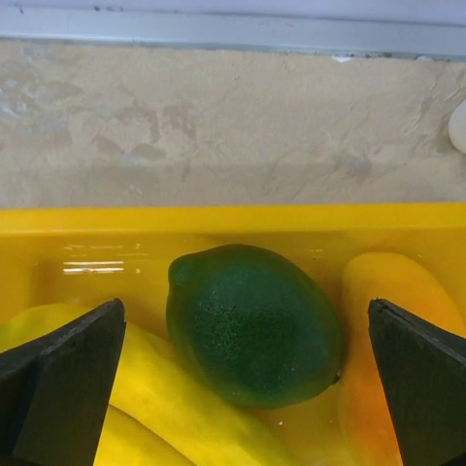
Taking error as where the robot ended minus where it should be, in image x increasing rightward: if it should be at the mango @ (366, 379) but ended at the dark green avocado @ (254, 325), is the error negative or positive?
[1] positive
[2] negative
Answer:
[2]
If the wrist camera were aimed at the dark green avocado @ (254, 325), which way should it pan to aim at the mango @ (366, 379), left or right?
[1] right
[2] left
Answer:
[1]
